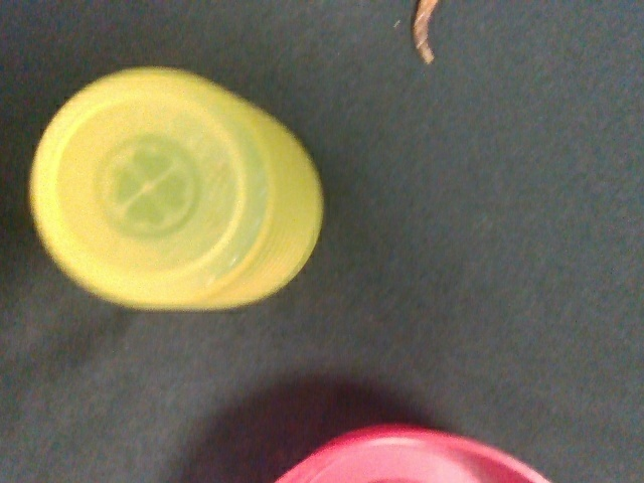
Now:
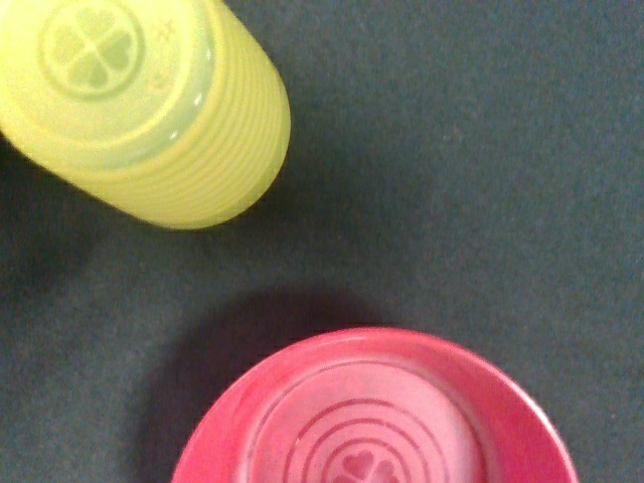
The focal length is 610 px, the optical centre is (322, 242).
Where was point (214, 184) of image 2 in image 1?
[256, 287]
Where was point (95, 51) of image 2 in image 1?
[152, 192]
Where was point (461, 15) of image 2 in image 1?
[493, 104]
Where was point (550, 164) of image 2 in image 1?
[579, 251]
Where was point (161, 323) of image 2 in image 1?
[196, 399]
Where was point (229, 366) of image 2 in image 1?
[262, 442]
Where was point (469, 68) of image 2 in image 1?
[500, 156]
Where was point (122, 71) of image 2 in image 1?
[178, 211]
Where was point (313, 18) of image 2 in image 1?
[348, 105]
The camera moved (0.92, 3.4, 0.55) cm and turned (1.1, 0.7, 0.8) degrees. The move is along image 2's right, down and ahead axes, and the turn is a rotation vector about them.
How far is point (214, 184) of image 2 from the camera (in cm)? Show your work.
In image 1: (256, 287)
Lens distortion: small
Without the rotation = (256, 287) rotated by (-1.1, -0.7, -0.8) degrees = (249, 300)
Parallax in y = 300 - 184 = 116 px
Pixels from centre = 300 - 242 = 58 px
Depth = (focal length × move down - pixels from centre × move ahead) / parallax = (610 × 3.4 - 58 × 0.55) / 116 = (2074 - 31.9) / 116 = 2042.1 / 116 = 17.6 cm
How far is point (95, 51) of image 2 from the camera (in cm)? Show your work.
In image 1: (152, 192)
Lens distortion: small
Without the rotation = (152, 192) rotated by (-1.1, -0.7, -0.8) degrees = (144, 206)
Parallax in y = 206 - 51 = 155 px
Pixels from centre = 206 - 242 = -36 px
Depth = (focal length × move down - pixels from centre × move ahead) / parallax = (610 × 3.4 - (-36) × 0.55) / 155 = (2074 - (-19.8)) / 155 = 2093.8 / 155 = 13.5 cm
